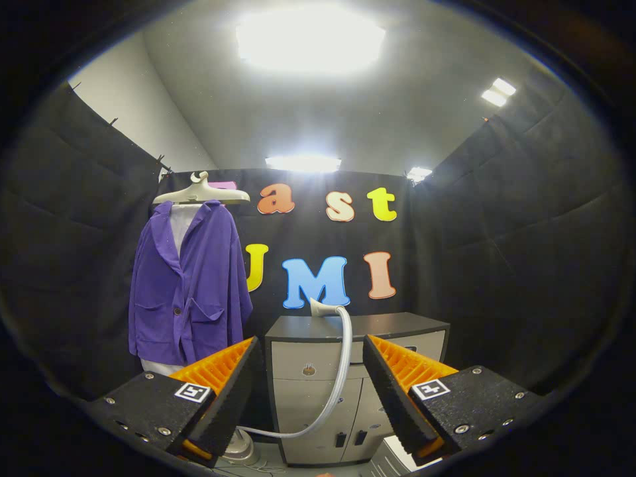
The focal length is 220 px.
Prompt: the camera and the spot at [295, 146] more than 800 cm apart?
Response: no

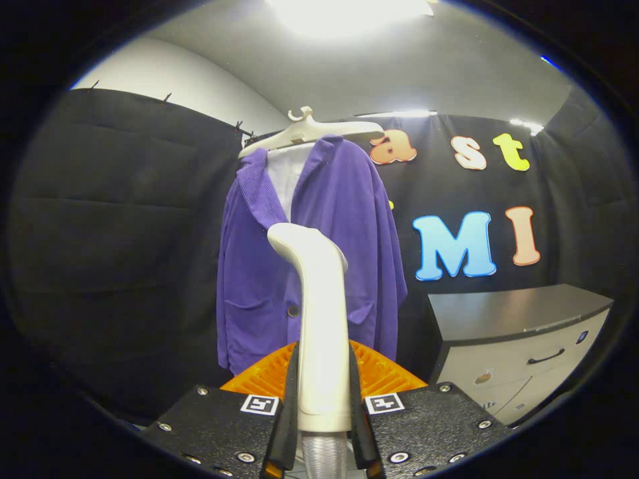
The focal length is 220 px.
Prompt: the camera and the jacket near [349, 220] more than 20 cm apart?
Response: yes

